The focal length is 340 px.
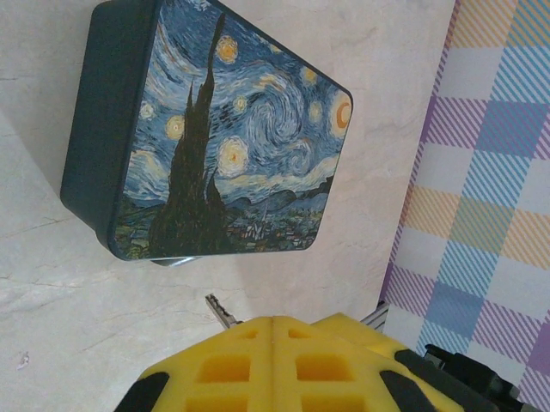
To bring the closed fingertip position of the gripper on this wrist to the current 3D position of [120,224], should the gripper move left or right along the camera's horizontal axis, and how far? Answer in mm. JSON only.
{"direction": "left", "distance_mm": 68}

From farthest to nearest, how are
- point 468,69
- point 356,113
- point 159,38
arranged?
point 468,69
point 356,113
point 159,38

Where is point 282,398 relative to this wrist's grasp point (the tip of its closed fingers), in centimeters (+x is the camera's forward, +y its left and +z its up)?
(-3.8, -0.1, 0.4)

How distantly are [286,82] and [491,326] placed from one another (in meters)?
0.653

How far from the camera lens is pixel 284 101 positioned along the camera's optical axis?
0.205 m

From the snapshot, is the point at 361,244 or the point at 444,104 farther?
the point at 444,104

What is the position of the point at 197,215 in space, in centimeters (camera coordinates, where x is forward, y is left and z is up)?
(18.1, 3.9, -0.4)

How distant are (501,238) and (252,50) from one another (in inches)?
24.22

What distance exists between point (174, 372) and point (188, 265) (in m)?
0.231

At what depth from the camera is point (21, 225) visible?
18.8 centimetres

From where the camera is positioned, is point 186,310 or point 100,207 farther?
point 186,310

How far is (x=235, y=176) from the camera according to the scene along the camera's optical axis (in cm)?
19.4

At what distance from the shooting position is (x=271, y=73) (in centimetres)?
19.1

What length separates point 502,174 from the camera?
1.940ft

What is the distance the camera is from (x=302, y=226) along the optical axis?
0.852ft

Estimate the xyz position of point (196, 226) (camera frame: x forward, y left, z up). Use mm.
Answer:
(184, 40, -10)

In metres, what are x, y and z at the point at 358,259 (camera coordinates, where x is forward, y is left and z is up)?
(0.549, -0.144, -0.085)

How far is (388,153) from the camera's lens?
521 mm

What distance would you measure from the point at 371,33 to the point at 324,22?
3.84 inches

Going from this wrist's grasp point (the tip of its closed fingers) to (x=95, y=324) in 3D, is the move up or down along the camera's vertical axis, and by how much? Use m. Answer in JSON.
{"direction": "down", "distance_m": 0.048}

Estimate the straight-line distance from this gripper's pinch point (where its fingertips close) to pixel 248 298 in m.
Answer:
0.276

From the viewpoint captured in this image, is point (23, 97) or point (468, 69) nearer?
point (23, 97)

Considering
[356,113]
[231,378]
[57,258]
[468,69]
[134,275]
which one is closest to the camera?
[231,378]

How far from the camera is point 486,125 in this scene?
601 mm

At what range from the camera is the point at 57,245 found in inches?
8.05

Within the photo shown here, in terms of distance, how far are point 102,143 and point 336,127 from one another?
16.4 cm

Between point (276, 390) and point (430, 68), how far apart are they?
0.620m
